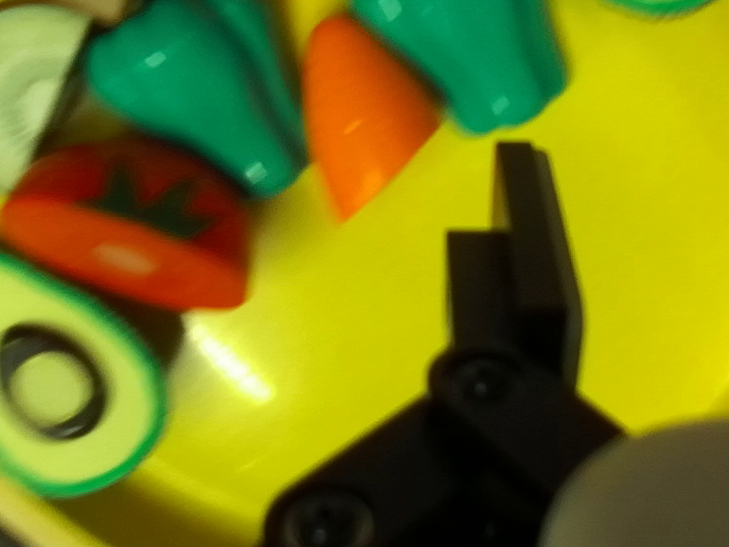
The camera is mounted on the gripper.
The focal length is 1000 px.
**Question:** Is the breadth of the tomato smaller than 100 millimetres?
**Answer:** yes

**Question:** Which one is closer to the lens, the plate or the tomato, in this image?
**Answer:** the tomato

**Question:** Let me check the distance from the plate at x=688, y=216 to the tomato at x=130, y=224. A rough figure will do. Spell it out.
**Answer:** one hundred forty-nine millimetres

